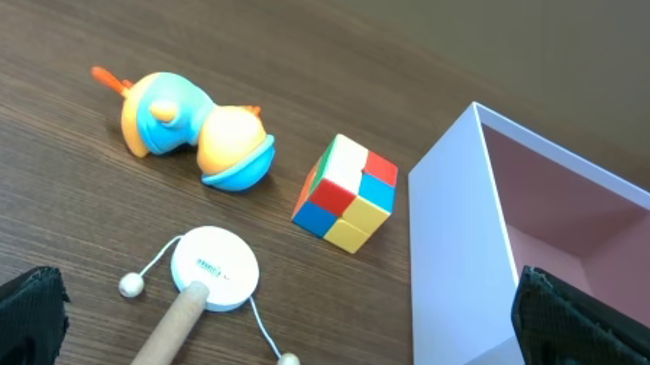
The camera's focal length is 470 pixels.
Which way should you move, and how far in each direction, so you point directly at the wooden handle at (x=151, y=362)? I need it in centimetres.
Answer:
6.1 to the left, then 11.4 down
Relative to my fingertips, how far to the side is the colour cube at (x=343, y=207)? I need it in centimetres.
Answer:
3.4 to the right
How far in the gripper's pointing direction does the wooden handle at (x=151, y=362) lie beyond the fingertips? I need it in centimetres.
Answer:
6.8
